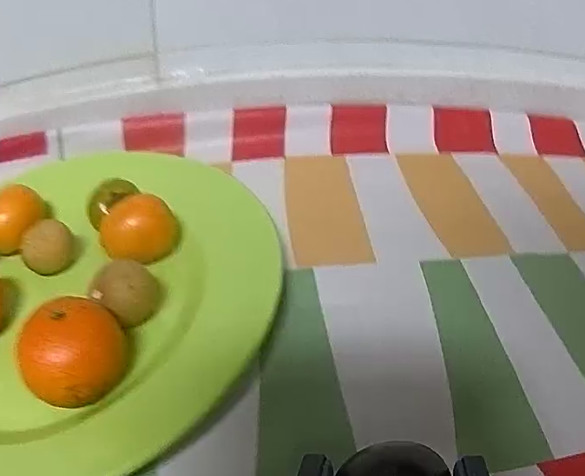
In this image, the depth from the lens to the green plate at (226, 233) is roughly 246 millimeters.
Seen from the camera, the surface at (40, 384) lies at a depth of 167 millimeters.
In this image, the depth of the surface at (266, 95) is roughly 343 millimeters.
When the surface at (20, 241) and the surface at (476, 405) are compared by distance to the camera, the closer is the surface at (476, 405).
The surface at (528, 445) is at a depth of 165 millimeters.
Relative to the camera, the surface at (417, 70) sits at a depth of 351 millimeters.
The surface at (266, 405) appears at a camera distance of 186 millimeters.
